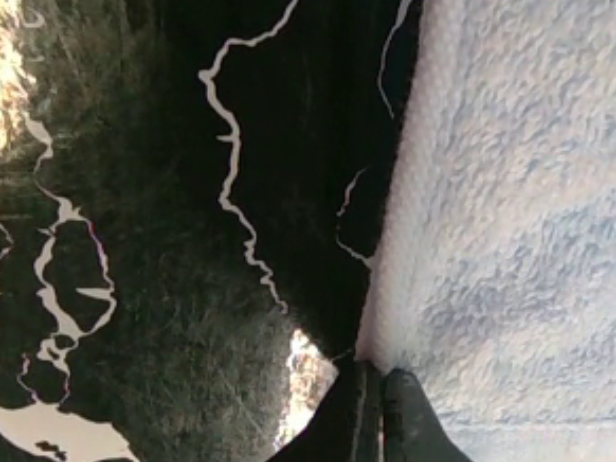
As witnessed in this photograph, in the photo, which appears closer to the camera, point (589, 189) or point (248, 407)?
point (589, 189)

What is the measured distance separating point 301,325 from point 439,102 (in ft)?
0.152

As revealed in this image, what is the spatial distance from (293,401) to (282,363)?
1.0cm

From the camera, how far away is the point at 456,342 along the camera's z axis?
0.491ft

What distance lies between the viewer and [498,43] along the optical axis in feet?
0.385

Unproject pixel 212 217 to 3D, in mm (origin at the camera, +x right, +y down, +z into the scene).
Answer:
(-14, -2, 128)

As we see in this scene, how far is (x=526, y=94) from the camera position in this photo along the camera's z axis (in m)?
0.122

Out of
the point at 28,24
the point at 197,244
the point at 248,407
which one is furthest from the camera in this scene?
the point at 248,407

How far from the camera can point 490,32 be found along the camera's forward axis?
0.116 meters

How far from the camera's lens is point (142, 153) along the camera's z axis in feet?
0.397

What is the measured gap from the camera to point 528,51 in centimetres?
11.9

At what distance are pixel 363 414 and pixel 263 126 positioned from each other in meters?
0.043

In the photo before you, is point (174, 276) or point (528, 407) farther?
point (528, 407)

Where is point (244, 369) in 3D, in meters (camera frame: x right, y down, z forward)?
(-0.011, 0.025, 0.148)

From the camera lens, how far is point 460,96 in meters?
0.121

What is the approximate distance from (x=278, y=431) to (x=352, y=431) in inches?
2.13

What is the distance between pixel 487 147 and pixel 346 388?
0.142 ft

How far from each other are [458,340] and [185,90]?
6.8 centimetres

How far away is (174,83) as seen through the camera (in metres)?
0.115

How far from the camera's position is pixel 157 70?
0.114m

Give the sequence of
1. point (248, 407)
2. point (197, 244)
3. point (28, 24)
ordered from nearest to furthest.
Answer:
point (28, 24) → point (197, 244) → point (248, 407)

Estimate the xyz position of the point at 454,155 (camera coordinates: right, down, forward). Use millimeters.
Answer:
(23, -12, 127)
